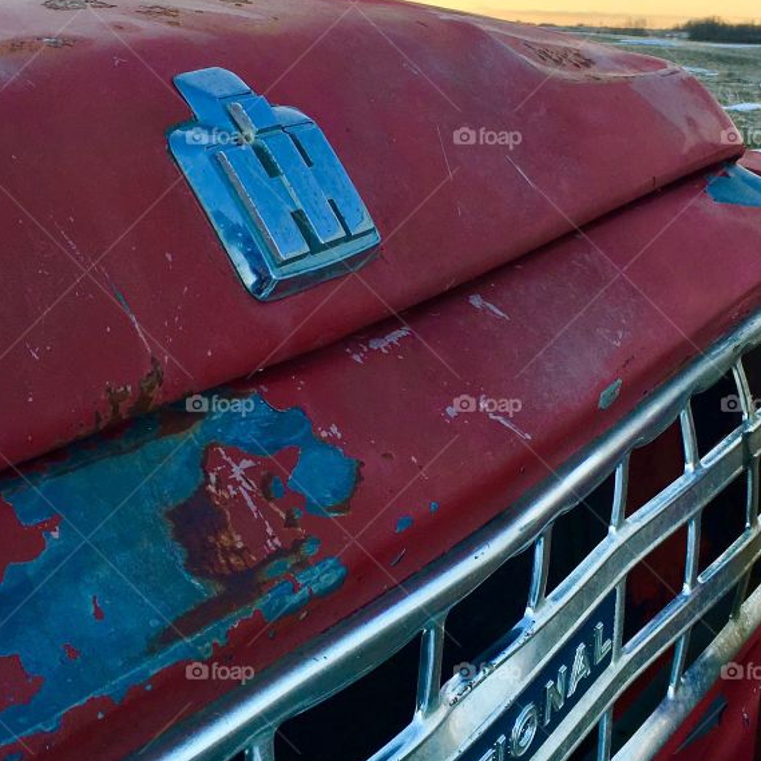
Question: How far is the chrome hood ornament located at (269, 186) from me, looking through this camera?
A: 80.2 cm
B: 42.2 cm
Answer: A

